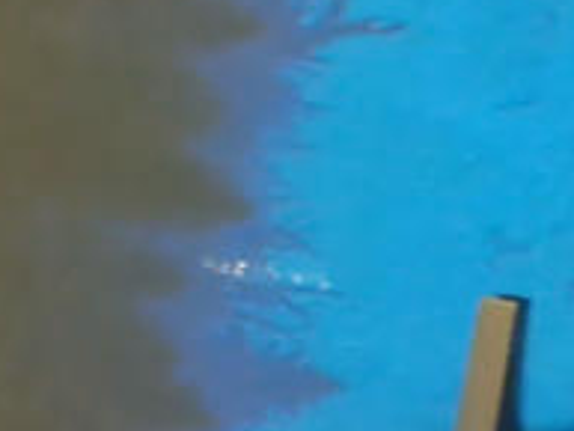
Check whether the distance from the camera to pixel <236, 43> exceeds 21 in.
no
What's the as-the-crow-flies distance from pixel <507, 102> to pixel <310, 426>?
3.8 in
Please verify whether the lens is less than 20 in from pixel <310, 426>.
yes
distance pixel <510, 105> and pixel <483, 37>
0.7 in
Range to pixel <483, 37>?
13.5 in
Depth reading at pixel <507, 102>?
13.4 in
